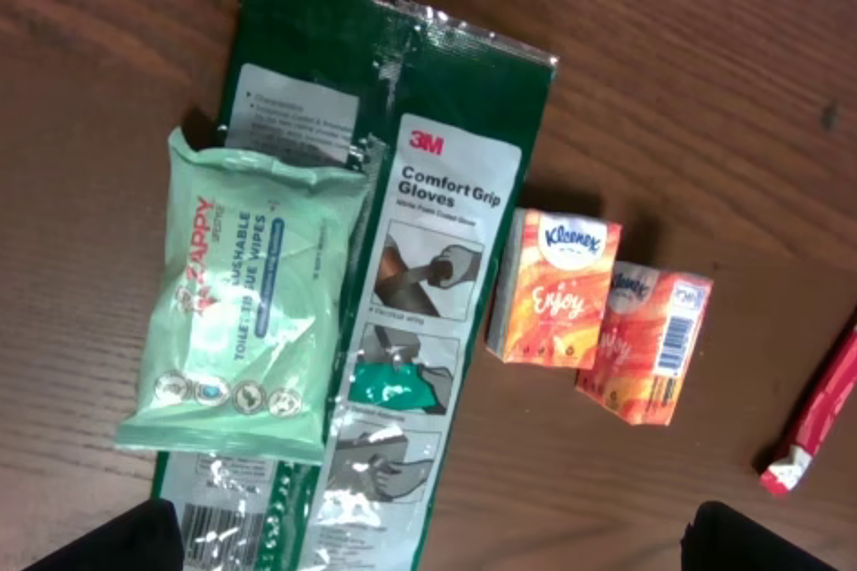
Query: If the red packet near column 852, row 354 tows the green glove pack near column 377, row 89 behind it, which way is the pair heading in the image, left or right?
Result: right
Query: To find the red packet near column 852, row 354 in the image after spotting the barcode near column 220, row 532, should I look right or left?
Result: right
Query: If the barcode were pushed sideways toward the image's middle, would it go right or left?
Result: right
